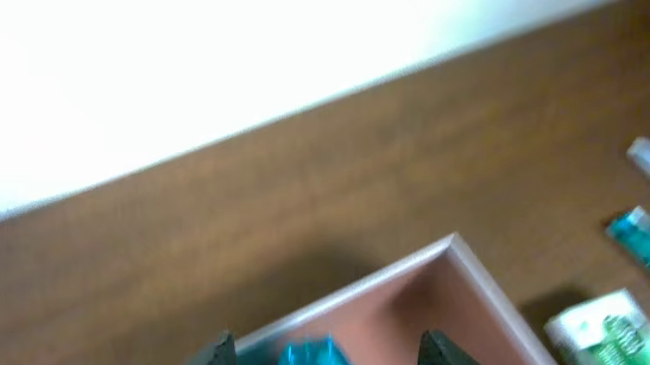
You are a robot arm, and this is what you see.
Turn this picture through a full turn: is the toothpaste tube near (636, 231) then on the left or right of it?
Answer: Right
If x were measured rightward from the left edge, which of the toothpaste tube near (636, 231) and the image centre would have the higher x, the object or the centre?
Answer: The object
